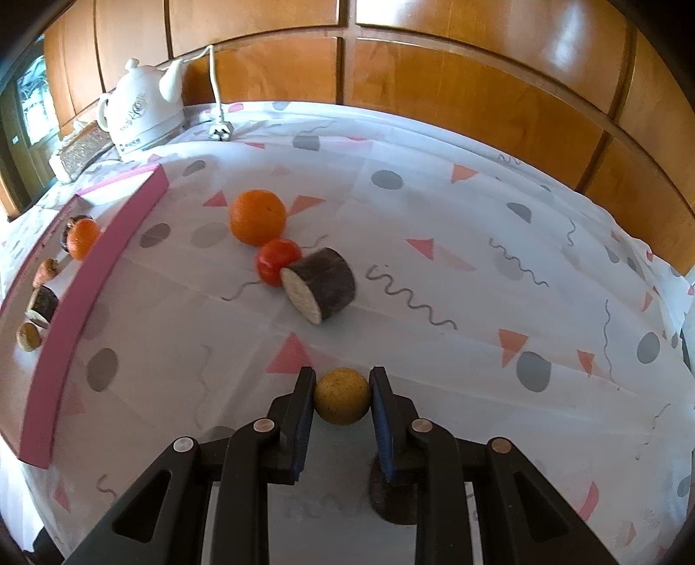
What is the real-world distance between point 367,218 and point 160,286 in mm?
165

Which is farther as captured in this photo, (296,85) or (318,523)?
(296,85)

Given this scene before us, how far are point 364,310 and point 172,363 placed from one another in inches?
4.66

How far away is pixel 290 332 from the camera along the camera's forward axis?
0.147 metres

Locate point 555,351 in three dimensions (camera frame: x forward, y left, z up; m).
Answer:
(0.145, -0.155, -0.035)

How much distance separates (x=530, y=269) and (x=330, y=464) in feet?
0.703

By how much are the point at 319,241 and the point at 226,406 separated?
0.415ft

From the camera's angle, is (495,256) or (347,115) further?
(347,115)

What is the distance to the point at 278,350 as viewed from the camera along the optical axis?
0.140 m

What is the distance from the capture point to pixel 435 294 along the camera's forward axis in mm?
168

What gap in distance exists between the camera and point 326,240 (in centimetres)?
19.0

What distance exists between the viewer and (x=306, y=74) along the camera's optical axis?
0.952 ft

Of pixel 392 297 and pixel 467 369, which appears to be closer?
pixel 467 369

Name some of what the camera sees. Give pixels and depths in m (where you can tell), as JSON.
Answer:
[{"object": "small yellow-brown round fruit", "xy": [342, 401], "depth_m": 0.101}, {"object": "pink tray wall", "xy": [87, 296]}, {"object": "red tomato", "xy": [277, 261], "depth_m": 0.149}]

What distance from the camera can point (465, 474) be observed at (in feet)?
0.203

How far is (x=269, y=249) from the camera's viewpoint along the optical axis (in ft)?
0.493

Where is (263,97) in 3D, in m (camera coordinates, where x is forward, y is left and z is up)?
(0.338, 0.132, 0.348)

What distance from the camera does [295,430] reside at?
7.4cm
